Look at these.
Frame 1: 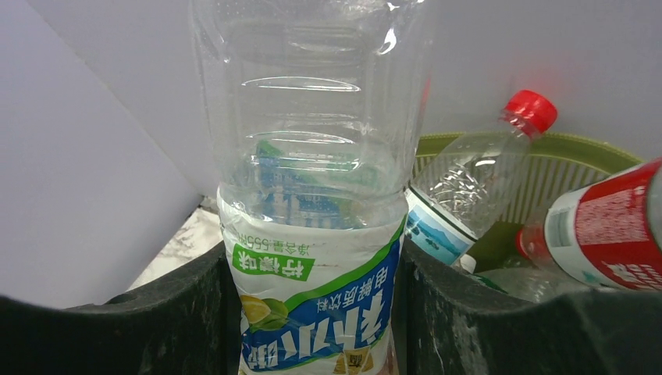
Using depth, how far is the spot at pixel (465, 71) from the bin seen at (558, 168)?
Around 99 millimeters.
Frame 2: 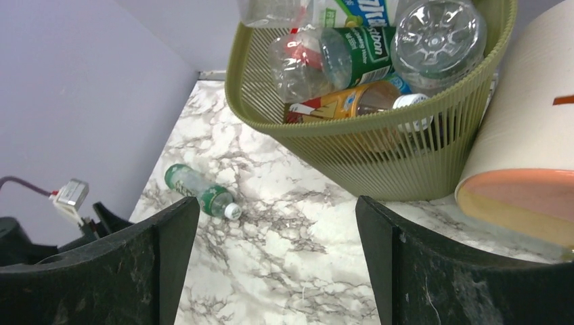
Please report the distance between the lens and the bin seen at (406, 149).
Around 266 millimeters.
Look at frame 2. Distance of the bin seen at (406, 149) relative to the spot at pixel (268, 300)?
Around 374 millimeters.
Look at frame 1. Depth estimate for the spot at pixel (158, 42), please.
Around 424 millimeters.
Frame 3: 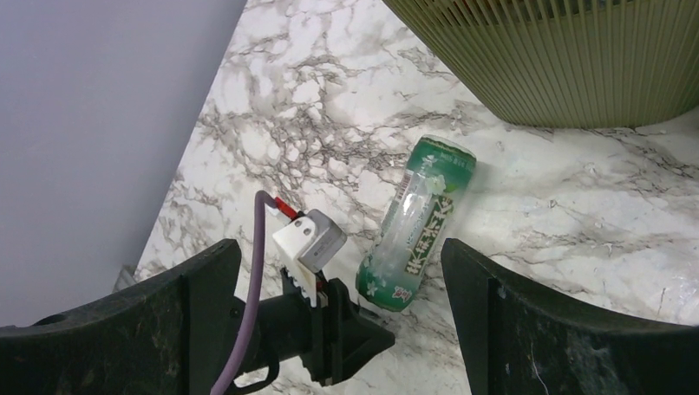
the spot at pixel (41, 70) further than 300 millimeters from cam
Yes.
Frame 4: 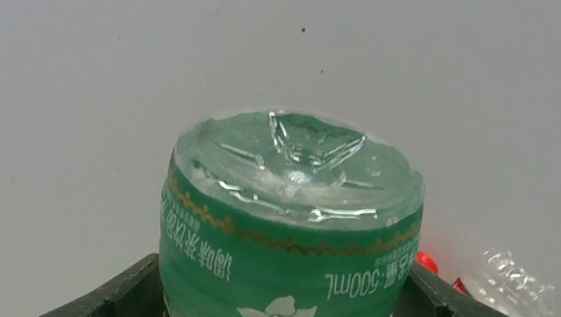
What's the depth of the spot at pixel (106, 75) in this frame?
Around 370 millimeters.
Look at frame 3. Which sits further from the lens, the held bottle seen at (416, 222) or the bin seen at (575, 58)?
The held bottle.
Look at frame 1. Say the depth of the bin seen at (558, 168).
Around 247 millimeters.
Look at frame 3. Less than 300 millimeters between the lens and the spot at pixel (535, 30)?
Yes.
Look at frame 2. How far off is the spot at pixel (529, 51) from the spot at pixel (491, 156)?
Around 104 millimeters.
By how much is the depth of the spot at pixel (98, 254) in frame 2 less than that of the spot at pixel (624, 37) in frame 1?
110 millimeters.
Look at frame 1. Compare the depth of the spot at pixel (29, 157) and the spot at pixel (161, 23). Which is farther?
The spot at pixel (29, 157).
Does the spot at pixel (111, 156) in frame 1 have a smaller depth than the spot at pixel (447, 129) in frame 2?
No.
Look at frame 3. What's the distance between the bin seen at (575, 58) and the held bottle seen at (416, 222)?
Around 186 millimeters.
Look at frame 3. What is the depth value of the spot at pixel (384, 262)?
Around 366 millimeters.
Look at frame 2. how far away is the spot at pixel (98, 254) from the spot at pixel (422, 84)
Around 221 millimeters.
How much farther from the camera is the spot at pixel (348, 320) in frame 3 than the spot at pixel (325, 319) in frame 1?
239 millimeters.
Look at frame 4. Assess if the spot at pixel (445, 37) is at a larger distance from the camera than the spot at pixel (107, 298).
Yes.
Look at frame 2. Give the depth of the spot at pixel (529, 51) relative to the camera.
Around 254 millimeters.
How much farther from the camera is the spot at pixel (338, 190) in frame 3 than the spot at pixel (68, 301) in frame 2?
440 millimeters.
